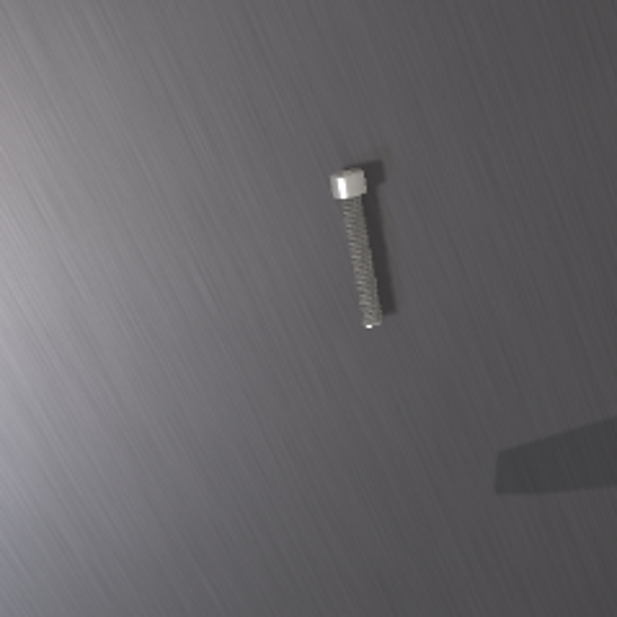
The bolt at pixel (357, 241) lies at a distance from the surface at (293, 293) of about 0.013 m.
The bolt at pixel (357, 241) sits 0.135 m from the camera.
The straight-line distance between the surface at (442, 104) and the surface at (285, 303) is 0.035 m.
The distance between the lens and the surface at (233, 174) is 0.137 m.
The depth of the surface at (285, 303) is 0.142 m.
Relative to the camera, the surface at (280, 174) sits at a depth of 0.137 m.
